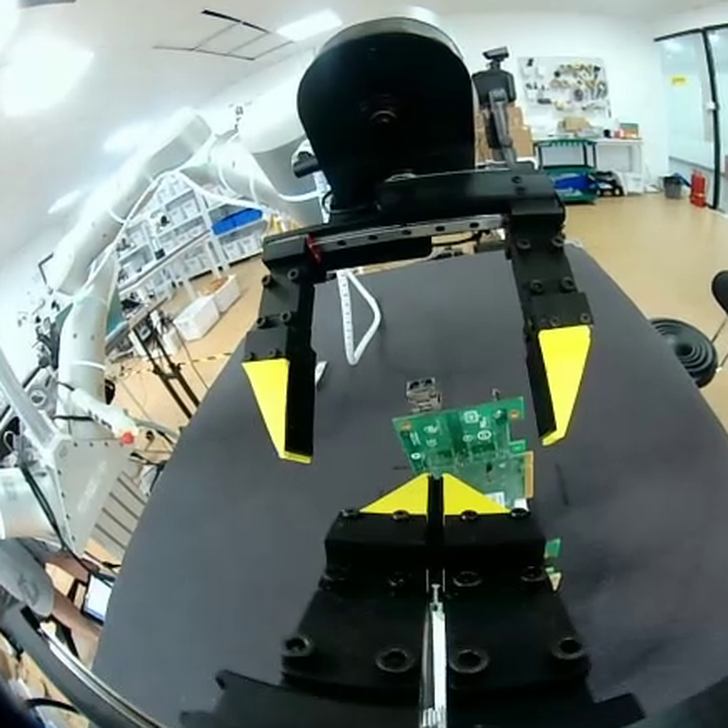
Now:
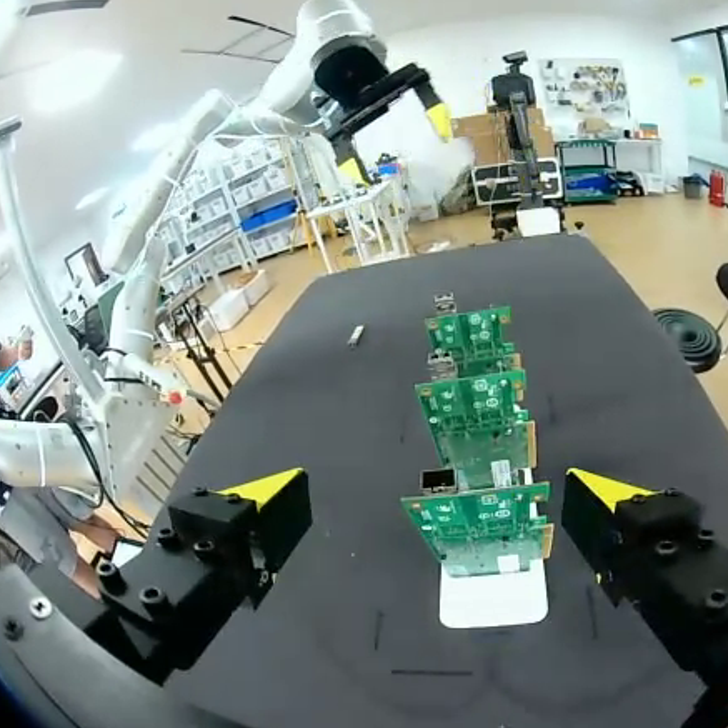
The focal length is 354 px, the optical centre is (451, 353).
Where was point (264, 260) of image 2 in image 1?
[235, 264]
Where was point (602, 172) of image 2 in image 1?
[581, 172]
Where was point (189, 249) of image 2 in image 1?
[158, 254]
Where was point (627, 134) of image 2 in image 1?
[607, 133]
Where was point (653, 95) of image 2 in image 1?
[635, 94]
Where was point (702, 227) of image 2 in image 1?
[683, 228]
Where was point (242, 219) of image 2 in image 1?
[213, 222]
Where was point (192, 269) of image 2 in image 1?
[164, 273]
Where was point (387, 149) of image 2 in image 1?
hidden
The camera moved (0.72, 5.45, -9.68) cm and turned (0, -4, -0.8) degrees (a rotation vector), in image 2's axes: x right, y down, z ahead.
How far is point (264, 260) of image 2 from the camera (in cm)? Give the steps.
Match in image 1: (235, 264)
Lens distortion: too large to triangulate
Depth: about 443.7 cm
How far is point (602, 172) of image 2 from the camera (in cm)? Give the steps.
Match in image 1: (581, 172)
Lens distortion: too large to triangulate
Depth: about 334.0 cm
